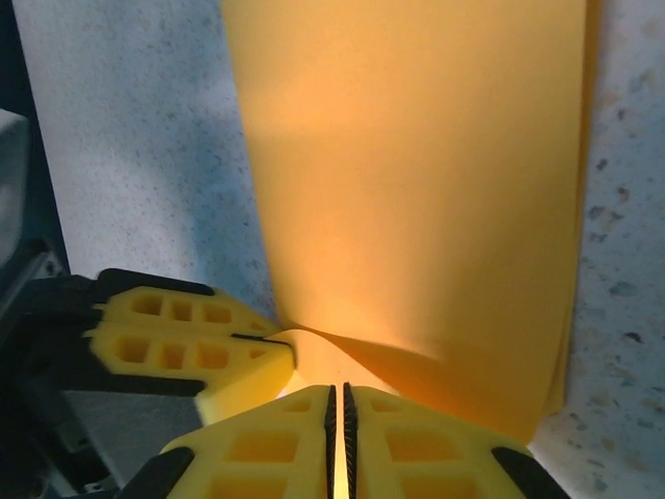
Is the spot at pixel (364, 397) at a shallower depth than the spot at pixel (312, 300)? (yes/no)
yes
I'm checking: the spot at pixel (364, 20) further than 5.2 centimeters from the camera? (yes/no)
yes
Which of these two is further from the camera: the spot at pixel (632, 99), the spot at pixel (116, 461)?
the spot at pixel (116, 461)
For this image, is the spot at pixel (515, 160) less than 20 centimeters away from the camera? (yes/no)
yes
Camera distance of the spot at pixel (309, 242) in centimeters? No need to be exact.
roughly 13 centimeters
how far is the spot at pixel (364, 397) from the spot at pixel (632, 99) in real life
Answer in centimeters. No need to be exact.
roughly 7 centimeters
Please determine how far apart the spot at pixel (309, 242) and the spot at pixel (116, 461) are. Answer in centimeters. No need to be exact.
roughly 9 centimeters
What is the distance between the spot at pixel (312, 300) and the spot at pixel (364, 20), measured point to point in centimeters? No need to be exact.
roughly 8 centimeters
